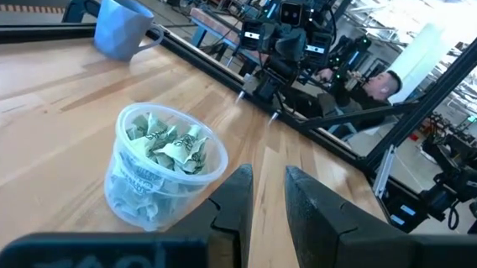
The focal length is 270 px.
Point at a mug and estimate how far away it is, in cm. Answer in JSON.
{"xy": [124, 17], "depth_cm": 46.9}
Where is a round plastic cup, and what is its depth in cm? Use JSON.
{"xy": [150, 191], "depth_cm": 21.4}
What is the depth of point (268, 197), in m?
0.41
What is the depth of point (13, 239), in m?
0.19
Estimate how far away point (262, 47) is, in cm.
56.0
